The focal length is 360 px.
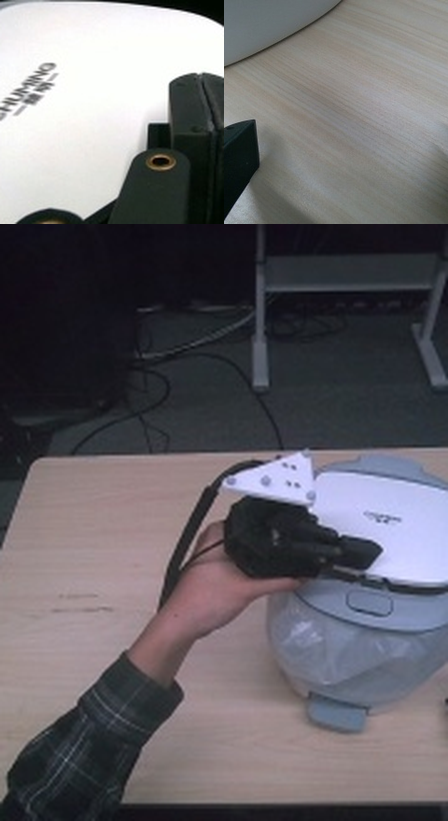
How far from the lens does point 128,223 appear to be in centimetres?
5.8

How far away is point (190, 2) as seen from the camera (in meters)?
1.231

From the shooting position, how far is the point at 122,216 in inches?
2.34

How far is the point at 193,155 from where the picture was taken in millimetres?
79

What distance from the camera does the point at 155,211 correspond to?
0.195ft

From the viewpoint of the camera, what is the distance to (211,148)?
7.8 cm

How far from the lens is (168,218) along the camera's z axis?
5.8cm

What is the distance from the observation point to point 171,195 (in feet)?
0.206

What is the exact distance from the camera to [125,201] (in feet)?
0.205
